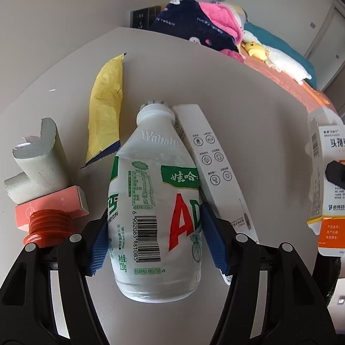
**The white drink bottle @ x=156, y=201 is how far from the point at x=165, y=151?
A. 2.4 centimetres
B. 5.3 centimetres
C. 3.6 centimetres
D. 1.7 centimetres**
C

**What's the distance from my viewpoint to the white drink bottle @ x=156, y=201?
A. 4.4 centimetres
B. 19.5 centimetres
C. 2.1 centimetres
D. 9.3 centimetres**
D

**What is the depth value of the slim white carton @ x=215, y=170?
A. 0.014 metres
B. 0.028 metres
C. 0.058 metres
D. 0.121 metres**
D

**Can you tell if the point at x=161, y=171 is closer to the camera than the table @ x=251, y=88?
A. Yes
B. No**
A

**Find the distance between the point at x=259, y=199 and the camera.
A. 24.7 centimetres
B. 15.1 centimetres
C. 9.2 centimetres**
B

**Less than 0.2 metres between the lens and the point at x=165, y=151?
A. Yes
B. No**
A

